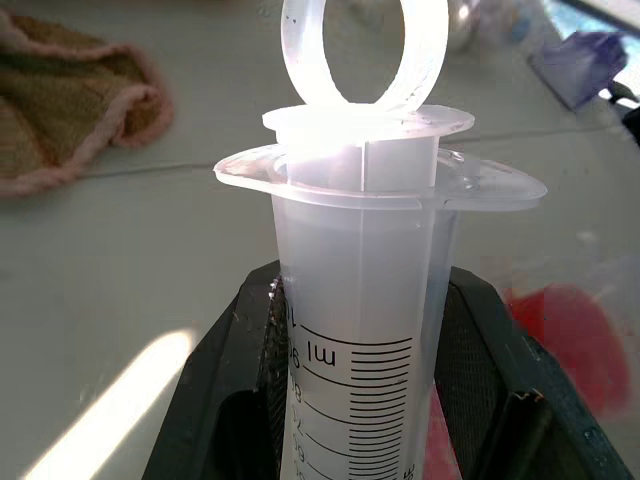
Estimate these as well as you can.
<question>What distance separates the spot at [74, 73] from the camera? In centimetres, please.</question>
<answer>22.6cm.</answer>
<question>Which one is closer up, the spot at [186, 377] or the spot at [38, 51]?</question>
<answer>The spot at [186, 377].</answer>
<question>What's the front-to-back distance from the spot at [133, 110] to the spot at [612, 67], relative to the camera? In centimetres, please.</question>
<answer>28.8cm.</answer>
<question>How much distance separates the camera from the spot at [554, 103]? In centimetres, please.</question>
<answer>53.4cm.</answer>
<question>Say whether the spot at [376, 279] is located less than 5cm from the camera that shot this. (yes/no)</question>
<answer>No.</answer>
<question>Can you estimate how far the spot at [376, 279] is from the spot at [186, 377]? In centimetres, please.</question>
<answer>3.6cm.</answer>
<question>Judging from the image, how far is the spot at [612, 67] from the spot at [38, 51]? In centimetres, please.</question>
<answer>65.1cm.</answer>
